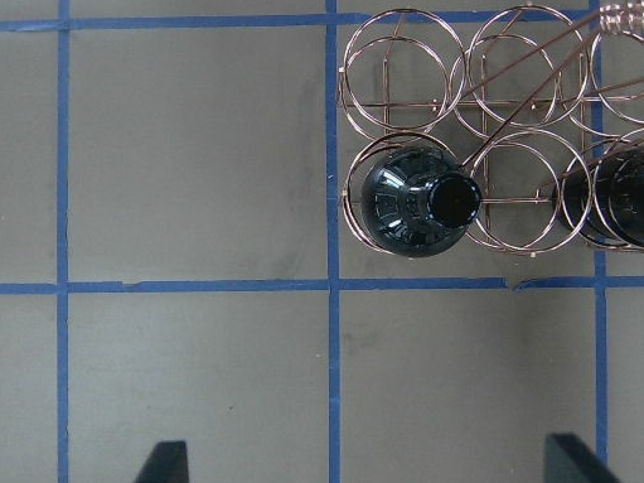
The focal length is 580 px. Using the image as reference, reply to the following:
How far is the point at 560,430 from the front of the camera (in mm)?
521

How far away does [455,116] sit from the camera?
0.520 m

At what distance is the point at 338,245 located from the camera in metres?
0.523

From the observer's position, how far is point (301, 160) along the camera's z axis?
52.3 centimetres

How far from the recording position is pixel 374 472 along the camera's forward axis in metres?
0.525

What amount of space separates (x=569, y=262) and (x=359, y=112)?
0.230 meters

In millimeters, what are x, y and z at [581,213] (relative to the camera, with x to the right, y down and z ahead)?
(199, -21, 444)

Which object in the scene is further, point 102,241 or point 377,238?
point 102,241

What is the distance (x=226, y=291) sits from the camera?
1.725 feet

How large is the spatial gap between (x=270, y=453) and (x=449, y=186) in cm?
35.4

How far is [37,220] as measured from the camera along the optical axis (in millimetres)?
528

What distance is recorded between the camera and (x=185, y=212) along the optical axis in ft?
1.725

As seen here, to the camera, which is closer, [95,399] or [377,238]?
[377,238]

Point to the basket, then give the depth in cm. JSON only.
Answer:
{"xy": [506, 107], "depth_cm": 51.9}

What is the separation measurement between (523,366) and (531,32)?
0.982ft

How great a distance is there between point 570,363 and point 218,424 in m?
0.319

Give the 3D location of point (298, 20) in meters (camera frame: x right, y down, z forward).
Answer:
(-0.022, -0.199, 0.522)
